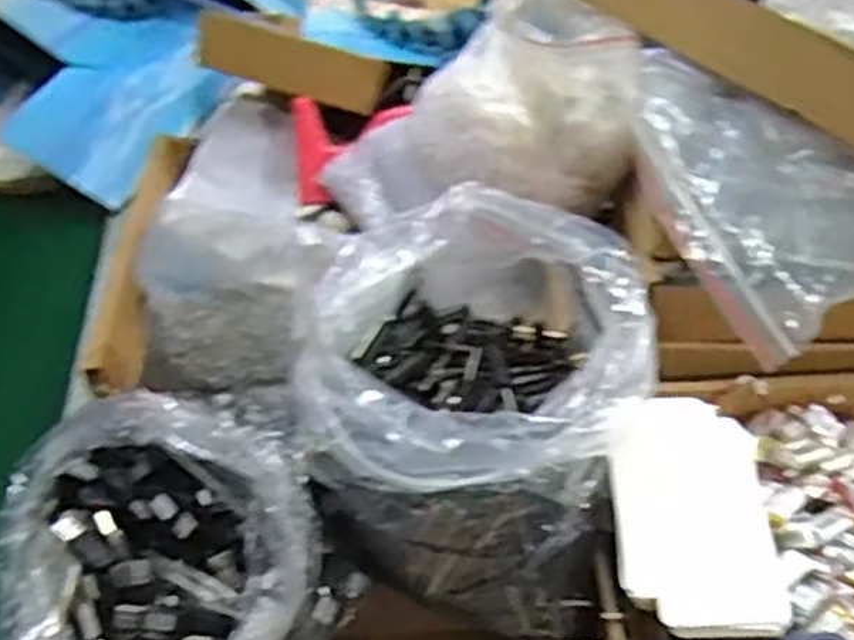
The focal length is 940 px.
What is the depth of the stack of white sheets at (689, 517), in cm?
59.3
